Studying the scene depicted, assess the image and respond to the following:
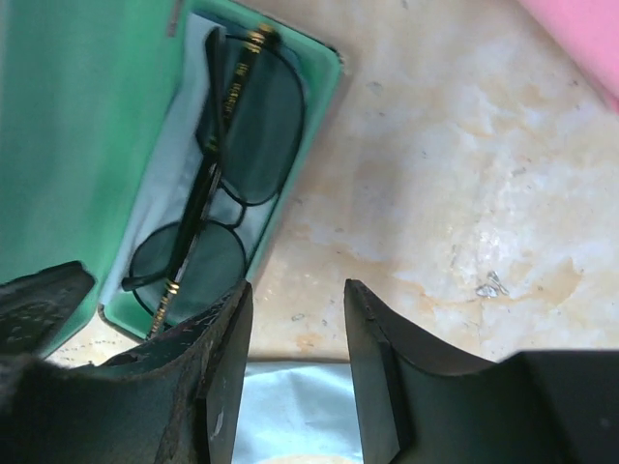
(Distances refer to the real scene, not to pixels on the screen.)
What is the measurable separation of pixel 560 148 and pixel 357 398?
0.114 m

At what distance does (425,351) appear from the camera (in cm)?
7.9

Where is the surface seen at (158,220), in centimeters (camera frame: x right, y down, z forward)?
(-6.5, -0.6, 16.3)

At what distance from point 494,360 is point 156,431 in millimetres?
158

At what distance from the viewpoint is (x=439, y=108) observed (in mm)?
141

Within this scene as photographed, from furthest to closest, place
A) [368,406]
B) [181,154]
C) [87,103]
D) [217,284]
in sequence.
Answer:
[217,284]
[181,154]
[87,103]
[368,406]

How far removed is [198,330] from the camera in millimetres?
93

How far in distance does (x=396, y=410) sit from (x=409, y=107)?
11.3 centimetres

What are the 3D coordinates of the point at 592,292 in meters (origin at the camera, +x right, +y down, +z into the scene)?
(0.114, 0.023, 0.151)

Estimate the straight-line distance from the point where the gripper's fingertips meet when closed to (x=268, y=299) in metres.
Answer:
0.040

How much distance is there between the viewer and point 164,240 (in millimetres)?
165

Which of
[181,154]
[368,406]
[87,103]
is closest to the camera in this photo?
[368,406]

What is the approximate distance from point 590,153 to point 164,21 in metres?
0.158

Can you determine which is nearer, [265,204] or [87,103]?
[87,103]

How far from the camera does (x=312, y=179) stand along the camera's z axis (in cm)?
16.0

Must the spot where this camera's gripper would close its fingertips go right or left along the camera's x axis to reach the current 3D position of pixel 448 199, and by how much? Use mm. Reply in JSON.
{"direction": "right", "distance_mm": 59}

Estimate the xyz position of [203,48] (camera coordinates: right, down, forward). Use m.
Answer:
(-0.037, -0.065, 0.131)

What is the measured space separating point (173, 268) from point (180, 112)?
61 millimetres

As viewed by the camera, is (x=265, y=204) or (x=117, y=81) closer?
(x=117, y=81)

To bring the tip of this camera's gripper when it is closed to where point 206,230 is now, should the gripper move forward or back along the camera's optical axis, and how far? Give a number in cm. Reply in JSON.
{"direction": "forward", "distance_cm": 2.0}

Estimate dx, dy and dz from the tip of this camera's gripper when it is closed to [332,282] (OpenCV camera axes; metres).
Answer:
(0.014, 0.002, 0.025)

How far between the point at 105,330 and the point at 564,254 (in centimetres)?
23.0

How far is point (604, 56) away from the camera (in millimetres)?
112

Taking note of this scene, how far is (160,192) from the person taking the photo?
6.20 inches

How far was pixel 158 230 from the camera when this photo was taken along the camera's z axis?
16.5cm

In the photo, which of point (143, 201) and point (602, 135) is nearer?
point (602, 135)

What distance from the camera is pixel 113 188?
149 millimetres
